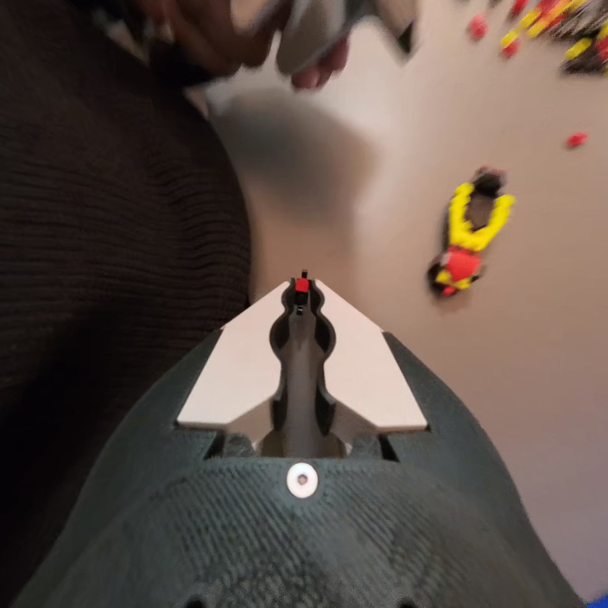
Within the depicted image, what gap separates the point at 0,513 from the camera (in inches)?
3.98

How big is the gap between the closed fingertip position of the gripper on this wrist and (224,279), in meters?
0.049

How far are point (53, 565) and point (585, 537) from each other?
22.3 centimetres

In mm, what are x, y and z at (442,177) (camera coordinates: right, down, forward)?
(97, -88, 178)

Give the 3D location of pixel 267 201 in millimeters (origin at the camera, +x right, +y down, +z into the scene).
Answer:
(-27, -76, 189)

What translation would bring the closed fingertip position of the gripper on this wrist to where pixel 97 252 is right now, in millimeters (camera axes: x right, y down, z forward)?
(-97, -10, -33)

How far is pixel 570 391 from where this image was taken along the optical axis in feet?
0.480

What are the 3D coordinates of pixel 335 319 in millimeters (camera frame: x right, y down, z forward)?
(13, 6, 101)

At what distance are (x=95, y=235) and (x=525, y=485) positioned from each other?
0.844 ft

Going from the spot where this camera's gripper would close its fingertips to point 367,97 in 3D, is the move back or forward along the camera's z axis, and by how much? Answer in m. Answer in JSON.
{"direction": "forward", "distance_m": 0.043}

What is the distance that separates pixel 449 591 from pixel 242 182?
218mm

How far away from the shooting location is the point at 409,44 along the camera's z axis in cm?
8.3

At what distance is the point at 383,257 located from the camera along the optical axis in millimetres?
173

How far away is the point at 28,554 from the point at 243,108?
288 millimetres

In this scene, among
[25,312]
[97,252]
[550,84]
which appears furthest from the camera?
[550,84]

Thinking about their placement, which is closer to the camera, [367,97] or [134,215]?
[134,215]

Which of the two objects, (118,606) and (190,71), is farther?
(190,71)

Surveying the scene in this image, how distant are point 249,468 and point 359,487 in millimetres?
22

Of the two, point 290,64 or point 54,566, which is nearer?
point 54,566

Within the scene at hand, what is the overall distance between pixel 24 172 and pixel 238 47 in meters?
0.122

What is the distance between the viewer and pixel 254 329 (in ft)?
0.311

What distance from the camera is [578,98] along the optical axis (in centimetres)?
17.7

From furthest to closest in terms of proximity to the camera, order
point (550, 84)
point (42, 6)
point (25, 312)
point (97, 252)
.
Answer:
point (550, 84), point (42, 6), point (97, 252), point (25, 312)

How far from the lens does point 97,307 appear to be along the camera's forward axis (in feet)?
0.386

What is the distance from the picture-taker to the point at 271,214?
0.187m

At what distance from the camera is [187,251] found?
152mm

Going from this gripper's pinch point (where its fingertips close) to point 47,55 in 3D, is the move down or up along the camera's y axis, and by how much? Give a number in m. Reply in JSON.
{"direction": "up", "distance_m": 0.112}
